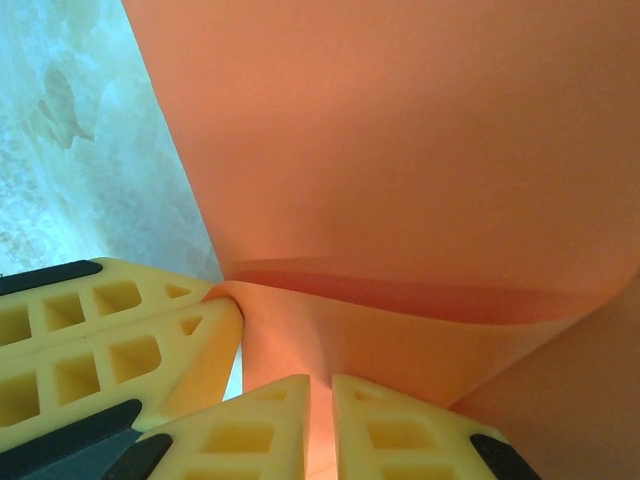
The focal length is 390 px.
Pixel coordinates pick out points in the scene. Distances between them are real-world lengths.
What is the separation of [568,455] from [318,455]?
0.063 m

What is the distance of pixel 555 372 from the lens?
2.32 inches

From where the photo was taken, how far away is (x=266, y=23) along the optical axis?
0.229ft

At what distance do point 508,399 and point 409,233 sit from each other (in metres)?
0.032

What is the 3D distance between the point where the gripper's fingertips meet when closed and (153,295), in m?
0.048

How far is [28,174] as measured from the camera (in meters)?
0.205

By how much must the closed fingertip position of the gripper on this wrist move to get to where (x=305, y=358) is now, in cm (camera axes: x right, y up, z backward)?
(-0.4, 0.7, -0.3)

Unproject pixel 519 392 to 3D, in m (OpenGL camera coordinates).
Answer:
(0.032, -0.024, -0.063)

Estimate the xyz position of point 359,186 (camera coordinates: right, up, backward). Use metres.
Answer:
(0.007, 0.010, -0.069)

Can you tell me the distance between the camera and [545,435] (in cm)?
6.3

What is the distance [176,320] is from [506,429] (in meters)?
0.072

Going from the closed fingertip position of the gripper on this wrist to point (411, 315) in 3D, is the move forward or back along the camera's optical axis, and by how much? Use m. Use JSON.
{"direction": "back", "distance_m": 0.022}

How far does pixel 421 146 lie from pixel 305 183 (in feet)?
0.083

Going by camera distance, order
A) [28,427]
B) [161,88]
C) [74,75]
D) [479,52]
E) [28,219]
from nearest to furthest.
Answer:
[479,52]
[28,427]
[161,88]
[74,75]
[28,219]

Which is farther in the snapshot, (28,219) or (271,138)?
(28,219)

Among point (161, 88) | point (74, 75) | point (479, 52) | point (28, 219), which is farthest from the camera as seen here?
point (28, 219)

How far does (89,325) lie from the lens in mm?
88

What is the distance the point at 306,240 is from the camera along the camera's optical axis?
0.083 metres

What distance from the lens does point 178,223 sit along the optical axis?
0.390ft

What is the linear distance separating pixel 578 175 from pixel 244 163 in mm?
63

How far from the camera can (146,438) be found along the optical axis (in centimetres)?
6.3

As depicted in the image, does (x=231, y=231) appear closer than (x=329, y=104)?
No

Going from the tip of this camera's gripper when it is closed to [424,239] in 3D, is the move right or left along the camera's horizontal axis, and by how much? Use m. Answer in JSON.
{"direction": "right", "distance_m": 0.017}

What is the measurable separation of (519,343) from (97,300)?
0.091 m

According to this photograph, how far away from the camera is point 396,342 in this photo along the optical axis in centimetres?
7.5

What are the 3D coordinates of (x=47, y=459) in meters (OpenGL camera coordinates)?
(-0.048, -0.038, -0.068)
